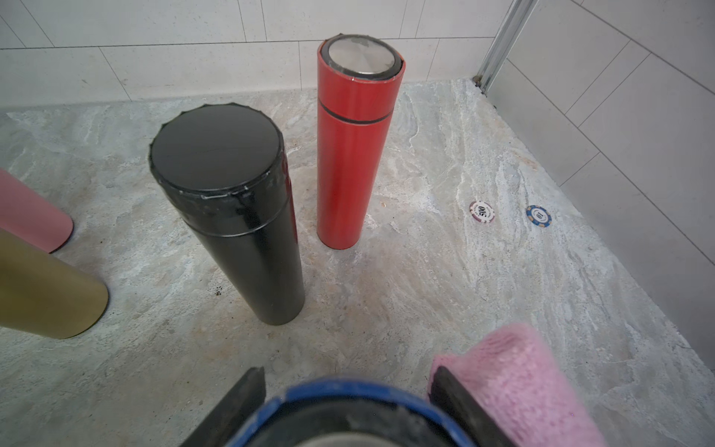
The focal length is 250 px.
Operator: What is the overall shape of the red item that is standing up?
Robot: A tall, slim cylinder
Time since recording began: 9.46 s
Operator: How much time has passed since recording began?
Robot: 9.46 s
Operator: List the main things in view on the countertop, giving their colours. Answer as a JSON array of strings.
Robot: ["black bottle", "red bottle", "pink bottle", "gold bottle", "white poker chip", "blue poker chip", "pink fuzzy item"]
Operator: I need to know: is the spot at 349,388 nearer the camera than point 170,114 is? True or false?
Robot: True
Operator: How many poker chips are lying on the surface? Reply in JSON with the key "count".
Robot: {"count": 2}
